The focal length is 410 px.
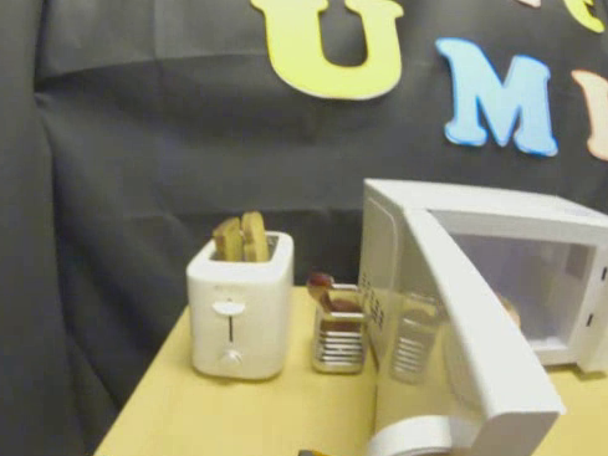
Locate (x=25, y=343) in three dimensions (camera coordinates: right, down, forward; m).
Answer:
(-0.544, 0.247, 0.608)

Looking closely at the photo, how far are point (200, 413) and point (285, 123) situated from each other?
2.211 feet

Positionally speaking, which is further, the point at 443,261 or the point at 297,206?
the point at 297,206

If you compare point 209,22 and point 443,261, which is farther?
point 209,22

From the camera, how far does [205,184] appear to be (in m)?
0.827

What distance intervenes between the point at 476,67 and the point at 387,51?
24.9cm

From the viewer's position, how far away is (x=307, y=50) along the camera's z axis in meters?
0.834

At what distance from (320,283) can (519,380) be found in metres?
0.333

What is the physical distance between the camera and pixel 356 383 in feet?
1.682

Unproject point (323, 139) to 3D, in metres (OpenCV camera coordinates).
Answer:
(0.051, -0.223, 0.866)

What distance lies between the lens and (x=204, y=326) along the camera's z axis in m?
0.488

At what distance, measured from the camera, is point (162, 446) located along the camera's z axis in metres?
0.350

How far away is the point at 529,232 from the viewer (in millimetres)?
447

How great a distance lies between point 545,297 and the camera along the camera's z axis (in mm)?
610

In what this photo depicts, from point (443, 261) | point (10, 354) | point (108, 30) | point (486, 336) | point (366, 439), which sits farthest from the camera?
point (108, 30)

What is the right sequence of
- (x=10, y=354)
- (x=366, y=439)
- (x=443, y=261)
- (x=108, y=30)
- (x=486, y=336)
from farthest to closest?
(x=108, y=30), (x=10, y=354), (x=366, y=439), (x=443, y=261), (x=486, y=336)

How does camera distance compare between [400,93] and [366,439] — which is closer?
[366,439]

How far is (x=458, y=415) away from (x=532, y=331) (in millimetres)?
543

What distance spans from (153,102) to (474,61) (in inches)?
31.47

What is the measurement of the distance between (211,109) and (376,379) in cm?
67.4

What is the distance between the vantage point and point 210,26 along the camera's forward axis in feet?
2.591

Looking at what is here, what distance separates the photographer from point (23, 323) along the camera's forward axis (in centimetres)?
61.0

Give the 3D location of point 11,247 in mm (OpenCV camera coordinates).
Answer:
(-550, 23, 608)
